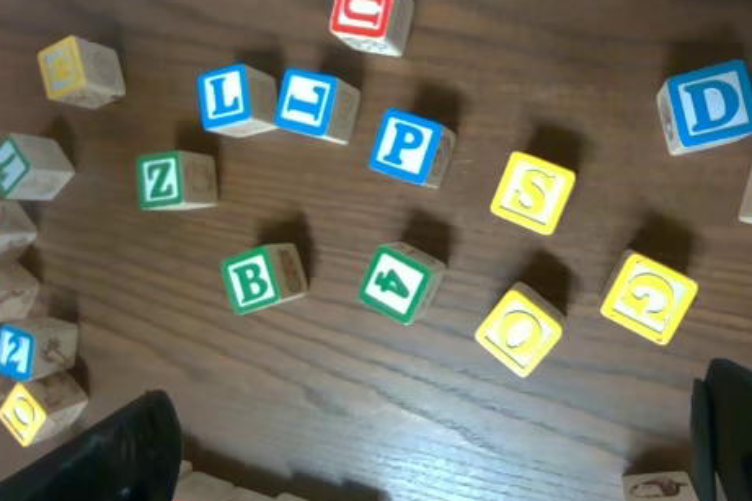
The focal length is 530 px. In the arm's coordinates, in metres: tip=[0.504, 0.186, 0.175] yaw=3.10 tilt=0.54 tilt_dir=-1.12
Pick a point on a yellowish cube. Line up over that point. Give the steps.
Yellowish cube: at (519, 330)
Spot straight below the gripper: (514, 322)
Error right in the image: about 0.002 m
Error up in the image: about -0.003 m
Image right, in the arm's axes = (cos(yaw), sin(yaw)) = (cos(3.10), sin(3.10)) = (-0.999, 0.042)
Image up, in the arm's axes = (-sin(yaw), cos(yaw)) = (-0.042, -0.999)
Move = error right * image right + error up * image up = 0.002 * (-0.999, 0.042) + (-0.003) * (-0.042, -0.999) = (-0.002, 0.003) m
Goal = tip + move = (0.504, 0.186) + (-0.002, 0.003) = (0.502, 0.189) m
Distance to move = sqrt((-0.002)^2 + 0.003^2) = 0.004 m
Lined up before moving (within 0.02 m)? 0.004 < 0.02, so yes
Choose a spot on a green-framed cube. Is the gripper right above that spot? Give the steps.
Green-framed cube: at (406, 271)
Spot straight below the gripper: (514, 322)
Error right in the image: about -0.051 m
Error up in the image: about 0.022 m
Image right, in the arm's axes = (cos(yaw), sin(yaw)) = (cos(3.10), sin(3.10)) = (-0.999, 0.042)
Image up, in the arm's axes = (-sin(yaw), cos(yaw)) = (-0.042, -0.999)
Move = error right * image right + error up * image up = -0.051 * (-0.999, 0.042) + 0.022 * (-0.042, -0.999) = (0.050, -0.024) m
Goal = tip + move = (0.504, 0.186) + (0.050, -0.024) = (0.554, 0.162) m
Distance to move = sqrt(0.050^2 + (-0.024)^2) = 0.055 m
Lined up (within 0.02 m)? 0.055 >= 0.02, so no
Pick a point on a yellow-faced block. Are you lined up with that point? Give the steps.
Yellow-faced block: at (650, 296)
Spot straight below the gripper: (514, 322)
Error right in the image: about 0.056 m
Error up in the image: about 0.013 m
Image right, in the arm's axes = (cos(yaw), sin(yaw)) = (cos(3.10), sin(3.10)) = (-0.999, 0.042)
Image up, in the arm's axes = (-sin(yaw), cos(yaw)) = (-0.042, -0.999)
Move = error right * image right + error up * image up = 0.056 * (-0.999, 0.042) + 0.013 * (-0.042, -0.999) = (-0.056, -0.011) m
Goal = tip + move = (0.504, 0.186) + (-0.056, -0.011) = (0.448, 0.175) m
Distance to move = sqrt((-0.056)^2 + (-0.011)^2) = 0.057 m
Lined up (within 0.02 m)? 0.057 >= 0.02, so no
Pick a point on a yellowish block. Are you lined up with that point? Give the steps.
Yellowish block: at (44, 403)
Spot straight below the gripper: (514, 322)
Error right in the image: about -0.286 m
Error up in the image: about -0.064 m
Image right, in the arm's axes = (cos(yaw), sin(yaw)) = (cos(3.10), sin(3.10)) = (-0.999, 0.042)
Image up, in the arm's axes = (-sin(yaw), cos(yaw)) = (-0.042, -0.999)
Move = error right * image right + error up * image up = -0.286 * (-0.999, 0.042) + (-0.064) * (-0.042, -0.999) = (0.288, 0.052) m
Goal = tip + move = (0.504, 0.186) + (0.288, 0.052) = (0.792, 0.238) m
Distance to move = sqrt(0.288^2 + 0.052^2) = 0.293 m
Lined up (within 0.02 m)? 0.293 >= 0.02, so no
